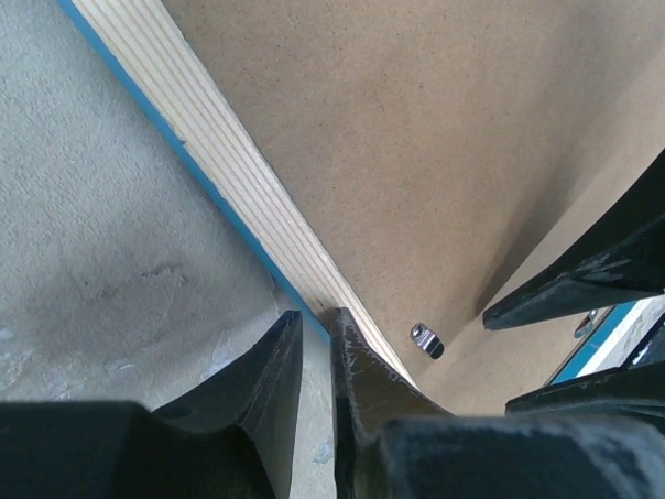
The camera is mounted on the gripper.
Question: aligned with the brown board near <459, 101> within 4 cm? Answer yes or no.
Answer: No

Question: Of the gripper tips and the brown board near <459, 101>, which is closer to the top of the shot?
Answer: The brown board near <459, 101>

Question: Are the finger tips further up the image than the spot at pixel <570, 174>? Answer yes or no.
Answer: No

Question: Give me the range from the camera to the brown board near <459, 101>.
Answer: 16 cm

